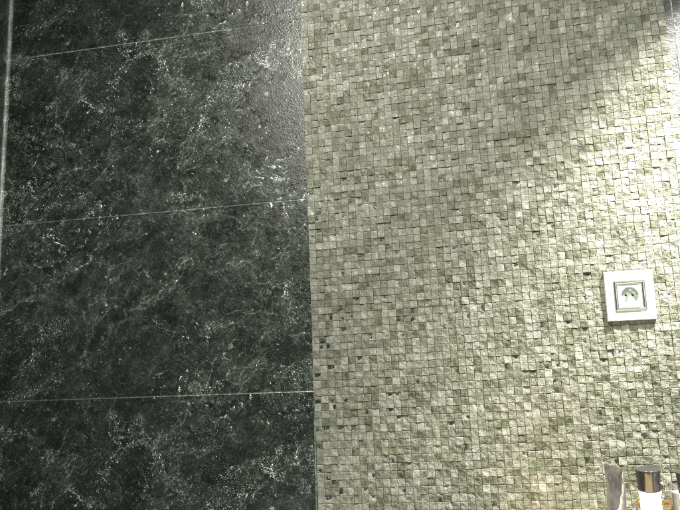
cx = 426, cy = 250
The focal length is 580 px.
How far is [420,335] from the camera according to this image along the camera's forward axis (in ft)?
5.20

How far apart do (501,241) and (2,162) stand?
163cm

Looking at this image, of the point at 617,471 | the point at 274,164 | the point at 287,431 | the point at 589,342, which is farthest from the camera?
the point at 274,164

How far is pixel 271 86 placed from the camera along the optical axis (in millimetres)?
1761

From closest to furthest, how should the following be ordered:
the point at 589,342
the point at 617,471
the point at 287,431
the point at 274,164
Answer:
the point at 617,471 < the point at 589,342 < the point at 287,431 < the point at 274,164

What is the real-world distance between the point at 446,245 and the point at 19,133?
4.78 ft

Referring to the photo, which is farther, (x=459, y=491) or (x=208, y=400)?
(x=208, y=400)

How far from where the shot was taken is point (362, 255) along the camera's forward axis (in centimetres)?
165

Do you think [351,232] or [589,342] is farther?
[351,232]

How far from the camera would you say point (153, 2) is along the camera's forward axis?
187 centimetres

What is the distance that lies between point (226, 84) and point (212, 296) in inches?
25.7

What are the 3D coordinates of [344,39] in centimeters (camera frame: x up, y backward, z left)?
(63, -174, 25)

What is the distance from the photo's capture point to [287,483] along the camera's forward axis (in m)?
1.60

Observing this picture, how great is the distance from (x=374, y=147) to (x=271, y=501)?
1029 millimetres

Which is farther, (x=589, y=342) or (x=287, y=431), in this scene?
(x=287, y=431)

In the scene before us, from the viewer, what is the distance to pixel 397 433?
5.13 feet

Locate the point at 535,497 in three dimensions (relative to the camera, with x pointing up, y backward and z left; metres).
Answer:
(-0.63, -1.48, -0.28)

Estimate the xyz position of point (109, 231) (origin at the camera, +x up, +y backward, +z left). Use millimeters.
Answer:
(59, -1791, 981)

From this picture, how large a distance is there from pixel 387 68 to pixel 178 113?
674 millimetres

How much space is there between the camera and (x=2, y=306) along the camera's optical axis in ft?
5.98

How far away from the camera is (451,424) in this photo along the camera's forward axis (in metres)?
1.55

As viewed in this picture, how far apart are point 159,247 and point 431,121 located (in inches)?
35.6

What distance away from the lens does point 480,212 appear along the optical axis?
160 centimetres
